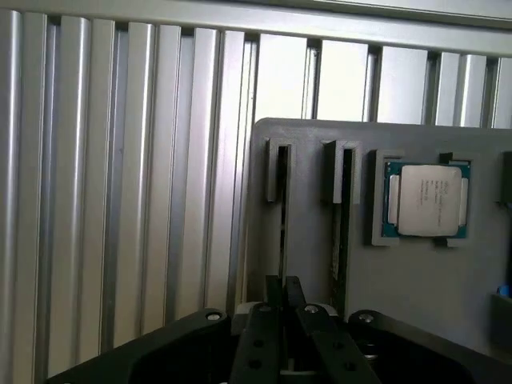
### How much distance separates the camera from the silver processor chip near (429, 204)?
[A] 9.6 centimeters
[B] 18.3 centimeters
B

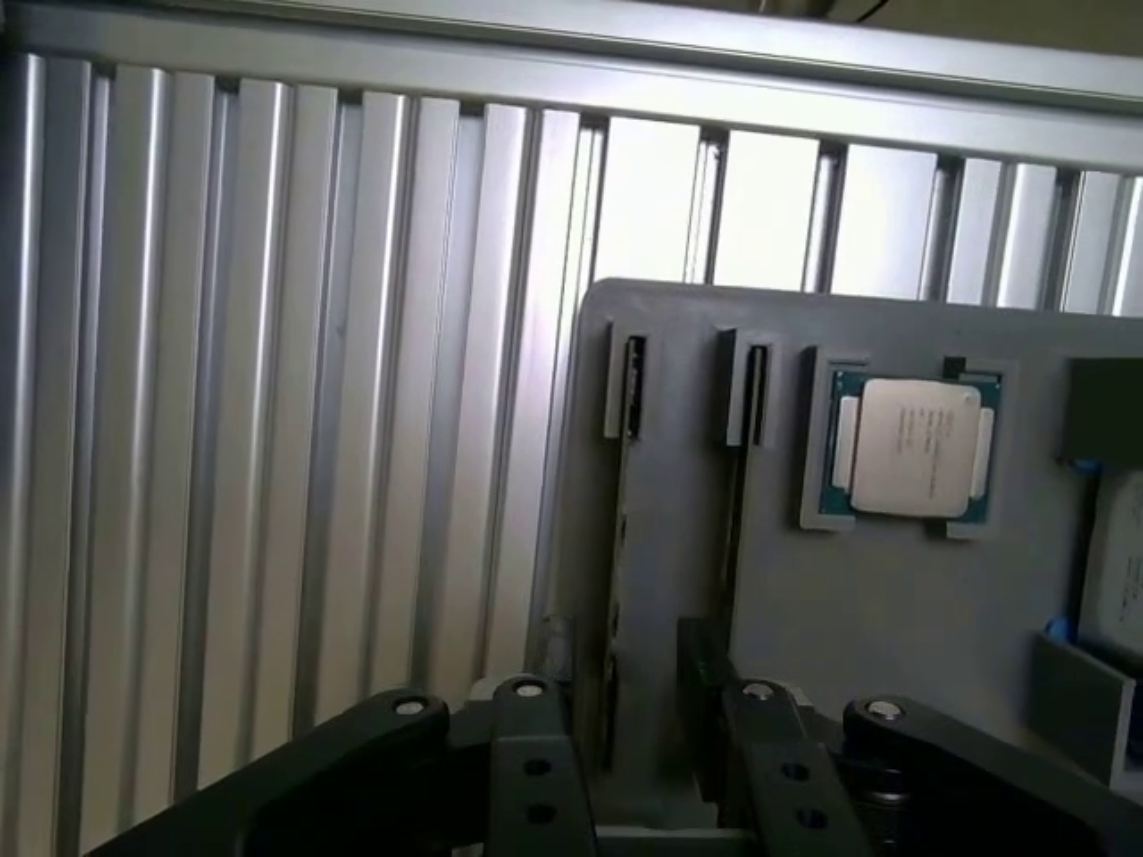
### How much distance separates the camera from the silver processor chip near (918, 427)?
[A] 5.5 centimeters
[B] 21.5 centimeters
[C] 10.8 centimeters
B

